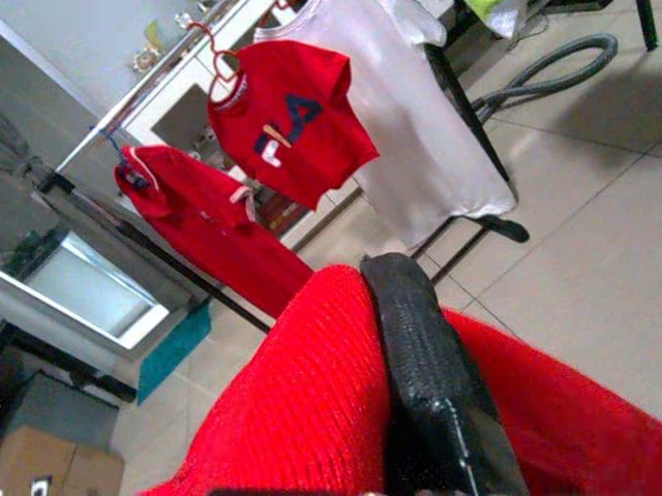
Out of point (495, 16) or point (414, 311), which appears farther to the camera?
point (495, 16)

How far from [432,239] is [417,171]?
228 millimetres

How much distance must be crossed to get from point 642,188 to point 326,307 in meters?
1.053

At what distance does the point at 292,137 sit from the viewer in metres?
0.901

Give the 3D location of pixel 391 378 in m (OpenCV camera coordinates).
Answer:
(0.009, 0.020, 0.061)

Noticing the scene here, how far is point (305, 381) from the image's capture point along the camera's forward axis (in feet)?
0.190

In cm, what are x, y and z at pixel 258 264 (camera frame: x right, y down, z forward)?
(-17.1, 4.8, 97.6)

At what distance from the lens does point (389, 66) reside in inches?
34.48

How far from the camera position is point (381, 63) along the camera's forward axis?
34.48 inches

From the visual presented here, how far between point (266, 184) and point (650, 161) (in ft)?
2.838

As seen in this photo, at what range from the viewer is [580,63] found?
1225mm

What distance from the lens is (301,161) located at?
3.055 feet

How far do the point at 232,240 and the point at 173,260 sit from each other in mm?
152

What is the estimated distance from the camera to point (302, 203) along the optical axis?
3.342 feet

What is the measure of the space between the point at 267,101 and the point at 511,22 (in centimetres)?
48.4

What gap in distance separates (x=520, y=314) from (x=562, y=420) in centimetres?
89.0

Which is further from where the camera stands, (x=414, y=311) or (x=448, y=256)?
(x=448, y=256)

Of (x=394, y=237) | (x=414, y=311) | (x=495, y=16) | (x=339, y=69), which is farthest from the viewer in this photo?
(x=394, y=237)

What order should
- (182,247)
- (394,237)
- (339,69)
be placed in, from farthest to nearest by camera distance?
(394,237), (182,247), (339,69)

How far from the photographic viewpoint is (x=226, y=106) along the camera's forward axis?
91.4 centimetres

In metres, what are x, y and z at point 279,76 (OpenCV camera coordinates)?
(-0.103, -0.334, 0.827)

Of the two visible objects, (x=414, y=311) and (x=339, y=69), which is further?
(x=339, y=69)

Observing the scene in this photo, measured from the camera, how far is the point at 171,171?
32.82 inches
